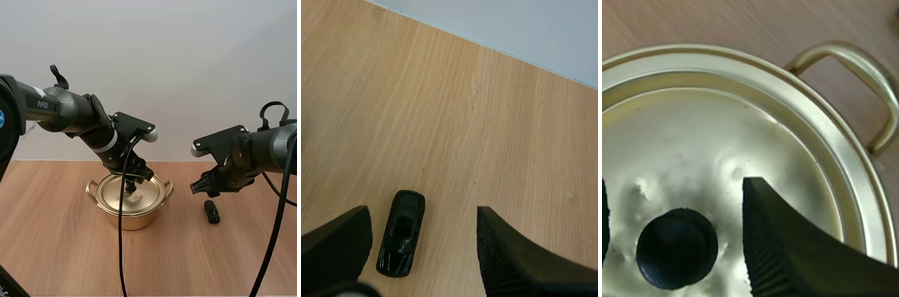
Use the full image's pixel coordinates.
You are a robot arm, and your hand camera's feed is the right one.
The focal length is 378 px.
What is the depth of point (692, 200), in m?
0.157
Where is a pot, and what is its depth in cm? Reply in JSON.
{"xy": [861, 157], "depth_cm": 15.9}
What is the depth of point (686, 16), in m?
0.260
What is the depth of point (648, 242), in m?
0.126
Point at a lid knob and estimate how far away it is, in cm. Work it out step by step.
Position in the image: (677, 246)
Opposite edges: (660, 216), (693, 283)
Apparent size = √((693 − 660)² + (283 − 216)²) = 75 px
True size ≈ 2.6 cm
Distance = focal length × true size / apparent size = 378 × 2.6 / 75 = 13.1 cm
